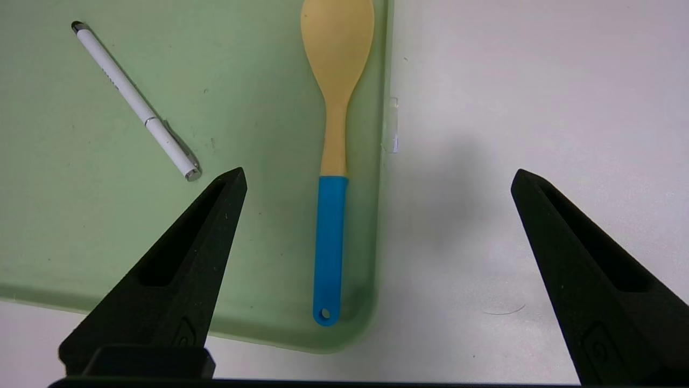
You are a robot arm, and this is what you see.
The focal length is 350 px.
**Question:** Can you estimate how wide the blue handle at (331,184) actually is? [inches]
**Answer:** 0.6

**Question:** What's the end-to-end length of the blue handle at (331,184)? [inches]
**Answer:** 3.1

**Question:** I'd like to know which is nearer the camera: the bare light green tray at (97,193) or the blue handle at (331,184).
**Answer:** blue handle

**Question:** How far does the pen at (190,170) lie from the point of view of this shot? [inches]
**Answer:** 8.3

